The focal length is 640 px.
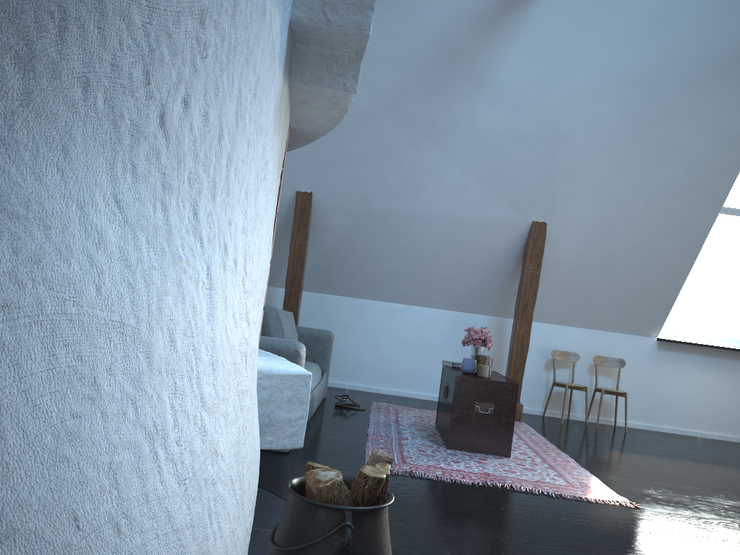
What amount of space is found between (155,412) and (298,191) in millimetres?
5293

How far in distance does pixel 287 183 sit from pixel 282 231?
1.79ft

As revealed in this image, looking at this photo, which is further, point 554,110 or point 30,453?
point 554,110

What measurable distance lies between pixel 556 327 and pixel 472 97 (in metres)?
2.67

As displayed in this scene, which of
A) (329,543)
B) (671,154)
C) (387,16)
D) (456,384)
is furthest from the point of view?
(671,154)

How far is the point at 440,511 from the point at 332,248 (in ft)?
12.6

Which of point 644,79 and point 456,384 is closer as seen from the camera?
point 456,384

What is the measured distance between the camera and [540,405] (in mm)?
6650

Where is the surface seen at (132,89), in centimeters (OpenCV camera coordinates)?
(-33, -27, 90)

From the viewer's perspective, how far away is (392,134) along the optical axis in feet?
18.3

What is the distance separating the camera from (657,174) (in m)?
5.56

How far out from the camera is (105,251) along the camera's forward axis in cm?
82

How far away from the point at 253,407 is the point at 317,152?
4605 millimetres

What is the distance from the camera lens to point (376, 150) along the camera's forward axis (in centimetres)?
569

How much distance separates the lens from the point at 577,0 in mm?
4784

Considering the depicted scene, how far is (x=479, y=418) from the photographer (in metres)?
4.24

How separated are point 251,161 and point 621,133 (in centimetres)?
482

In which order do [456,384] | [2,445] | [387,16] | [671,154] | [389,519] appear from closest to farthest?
[2,445]
[389,519]
[456,384]
[387,16]
[671,154]

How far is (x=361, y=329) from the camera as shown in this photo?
6.72m

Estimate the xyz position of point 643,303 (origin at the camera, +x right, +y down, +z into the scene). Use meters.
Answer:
(2.74, 0.26, 6.42)

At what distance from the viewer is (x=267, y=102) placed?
1.35 meters

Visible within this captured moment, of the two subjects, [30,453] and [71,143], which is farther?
[71,143]

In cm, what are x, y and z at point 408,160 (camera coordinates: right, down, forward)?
(34, -105, 571)
